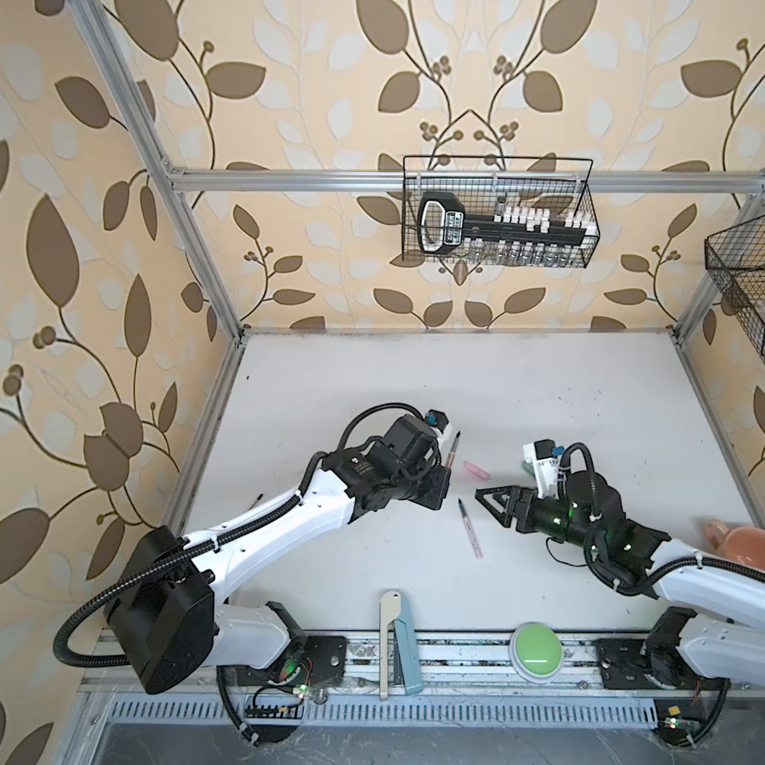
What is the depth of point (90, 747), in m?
0.689
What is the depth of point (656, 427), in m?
1.042
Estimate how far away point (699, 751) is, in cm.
68.0
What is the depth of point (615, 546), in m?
0.632
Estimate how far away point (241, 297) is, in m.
1.183
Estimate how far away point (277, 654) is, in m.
0.631
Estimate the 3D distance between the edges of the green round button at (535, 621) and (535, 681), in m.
0.086
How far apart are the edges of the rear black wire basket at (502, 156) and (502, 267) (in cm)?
22.7
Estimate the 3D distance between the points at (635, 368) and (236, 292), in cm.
101.3
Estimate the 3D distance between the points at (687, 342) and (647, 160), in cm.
54.0
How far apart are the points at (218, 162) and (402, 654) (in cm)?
95.4
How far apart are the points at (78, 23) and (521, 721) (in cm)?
126.6
